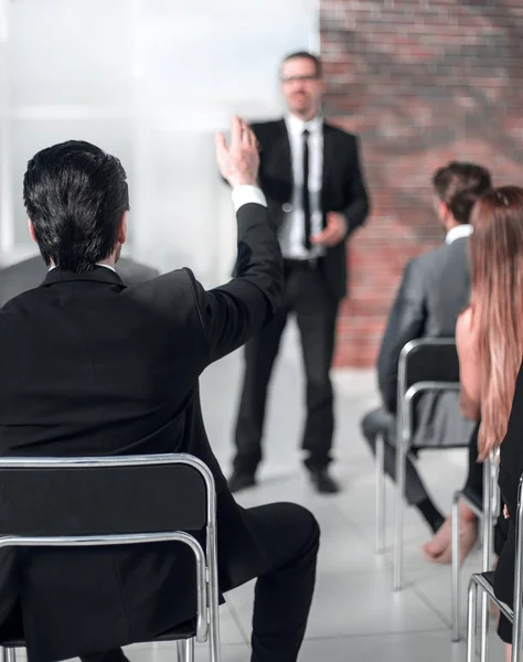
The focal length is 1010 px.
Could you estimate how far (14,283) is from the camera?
203 cm

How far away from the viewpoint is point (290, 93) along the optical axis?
3.56 metres

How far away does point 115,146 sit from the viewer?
16.4 feet

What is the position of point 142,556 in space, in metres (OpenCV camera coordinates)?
(-0.18, 0.34, 1.54)

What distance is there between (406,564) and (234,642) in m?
0.72

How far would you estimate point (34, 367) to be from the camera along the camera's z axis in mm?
1440

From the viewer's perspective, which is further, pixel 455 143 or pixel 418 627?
pixel 455 143

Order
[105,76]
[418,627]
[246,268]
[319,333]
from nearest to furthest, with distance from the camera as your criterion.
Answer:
[246,268], [418,627], [319,333], [105,76]

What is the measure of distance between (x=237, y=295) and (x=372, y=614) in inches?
48.9

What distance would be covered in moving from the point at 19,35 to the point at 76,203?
3.36 metres

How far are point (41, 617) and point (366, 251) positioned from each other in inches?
182

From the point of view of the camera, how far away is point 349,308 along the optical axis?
5.99m

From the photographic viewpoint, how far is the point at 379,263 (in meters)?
5.96

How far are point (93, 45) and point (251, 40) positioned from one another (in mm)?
1010

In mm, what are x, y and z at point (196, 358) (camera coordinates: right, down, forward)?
(-97, 41, 1522)

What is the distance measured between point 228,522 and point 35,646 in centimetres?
36

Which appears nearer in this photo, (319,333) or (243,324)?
(243,324)

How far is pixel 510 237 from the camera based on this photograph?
82.4 inches

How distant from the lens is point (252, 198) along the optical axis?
1.75 metres

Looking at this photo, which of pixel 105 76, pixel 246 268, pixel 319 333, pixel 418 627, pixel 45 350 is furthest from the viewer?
pixel 105 76

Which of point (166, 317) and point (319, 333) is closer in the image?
point (166, 317)

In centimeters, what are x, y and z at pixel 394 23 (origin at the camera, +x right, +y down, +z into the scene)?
(76, -177, 580)

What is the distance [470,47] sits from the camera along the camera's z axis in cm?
586
